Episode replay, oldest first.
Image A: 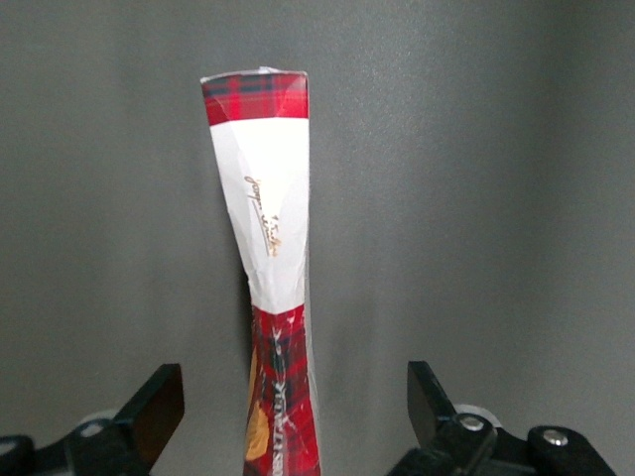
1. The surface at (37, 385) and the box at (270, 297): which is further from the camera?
The surface at (37, 385)
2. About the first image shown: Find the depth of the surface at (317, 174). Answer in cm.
24.9 centimeters
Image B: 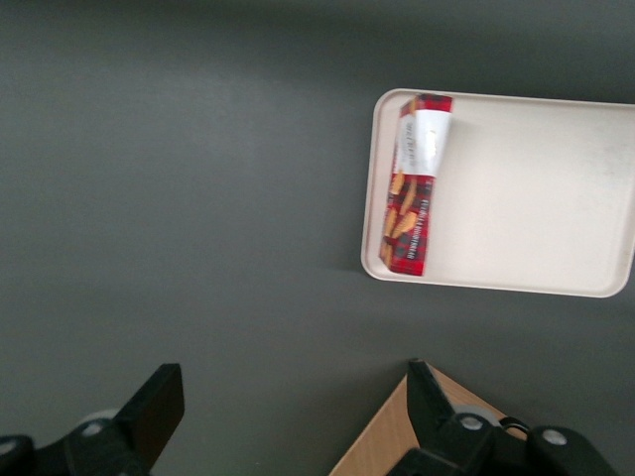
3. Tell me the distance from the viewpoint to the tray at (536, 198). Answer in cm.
53.7 centimeters
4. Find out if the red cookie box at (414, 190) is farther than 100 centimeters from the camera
No
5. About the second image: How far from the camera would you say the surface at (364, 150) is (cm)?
54.0 centimeters
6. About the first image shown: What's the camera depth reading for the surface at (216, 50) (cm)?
23.7 centimeters
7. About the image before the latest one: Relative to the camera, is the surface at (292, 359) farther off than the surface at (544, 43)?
No
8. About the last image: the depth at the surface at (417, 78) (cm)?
52.0 centimeters
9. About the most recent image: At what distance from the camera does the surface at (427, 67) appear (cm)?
51.7 centimeters
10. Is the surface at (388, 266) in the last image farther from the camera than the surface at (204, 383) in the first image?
Yes
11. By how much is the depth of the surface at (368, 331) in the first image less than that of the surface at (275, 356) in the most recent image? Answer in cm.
33.3 centimeters
